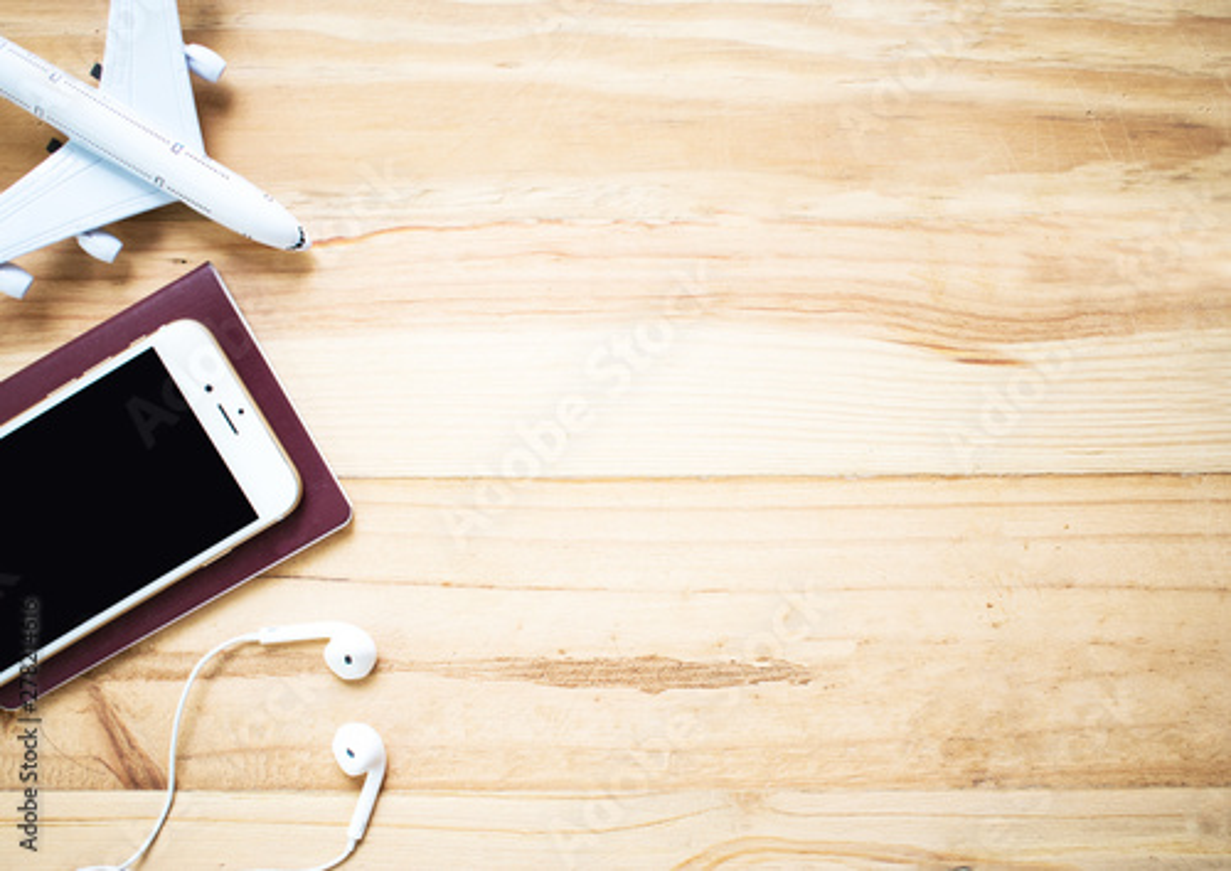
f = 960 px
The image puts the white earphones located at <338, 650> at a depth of 29 centimetres.
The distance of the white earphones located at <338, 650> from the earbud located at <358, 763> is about 3 centimetres.
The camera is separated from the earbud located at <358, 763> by 29 centimetres.
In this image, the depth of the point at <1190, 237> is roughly 32 centimetres.
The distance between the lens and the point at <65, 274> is 31 centimetres.
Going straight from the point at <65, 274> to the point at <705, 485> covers 22 centimetres.
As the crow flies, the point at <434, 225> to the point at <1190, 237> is 25 centimetres.
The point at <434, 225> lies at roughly 31 centimetres from the camera.
